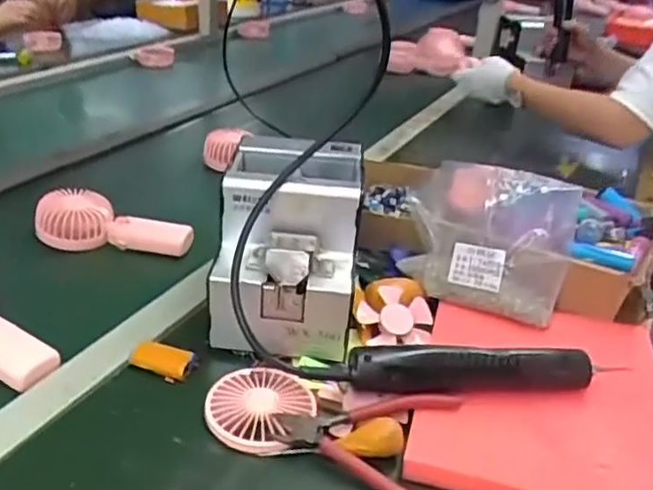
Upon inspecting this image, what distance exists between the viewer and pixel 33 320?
88.6 cm

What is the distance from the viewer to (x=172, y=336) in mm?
562

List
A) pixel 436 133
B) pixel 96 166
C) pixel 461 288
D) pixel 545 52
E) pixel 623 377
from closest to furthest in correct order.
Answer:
pixel 623 377
pixel 461 288
pixel 96 166
pixel 436 133
pixel 545 52

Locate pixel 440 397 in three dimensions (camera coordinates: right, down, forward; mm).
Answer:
(90, 121, 520)

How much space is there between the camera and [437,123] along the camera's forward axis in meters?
1.158

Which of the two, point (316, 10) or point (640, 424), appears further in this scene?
point (316, 10)

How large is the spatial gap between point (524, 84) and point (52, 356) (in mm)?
854

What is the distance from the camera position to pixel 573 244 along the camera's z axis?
0.650 m

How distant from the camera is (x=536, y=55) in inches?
51.50

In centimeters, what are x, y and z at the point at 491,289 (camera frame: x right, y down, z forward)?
(15.7, 4.3, 62.6)

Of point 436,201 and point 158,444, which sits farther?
point 436,201

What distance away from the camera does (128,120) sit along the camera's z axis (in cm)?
147.6

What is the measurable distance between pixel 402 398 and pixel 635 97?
73.5 centimetres

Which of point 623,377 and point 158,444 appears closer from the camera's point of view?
point 158,444

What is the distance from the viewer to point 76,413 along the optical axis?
499 millimetres

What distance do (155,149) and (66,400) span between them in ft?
1.619

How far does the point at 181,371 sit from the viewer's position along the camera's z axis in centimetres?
53.6

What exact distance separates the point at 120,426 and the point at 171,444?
0.152ft

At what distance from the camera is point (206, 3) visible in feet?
5.662

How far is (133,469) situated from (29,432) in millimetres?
89

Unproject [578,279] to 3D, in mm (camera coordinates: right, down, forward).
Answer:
(239, 32, 630)

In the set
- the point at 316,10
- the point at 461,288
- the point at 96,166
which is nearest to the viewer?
the point at 461,288

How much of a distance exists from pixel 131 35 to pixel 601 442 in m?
1.435
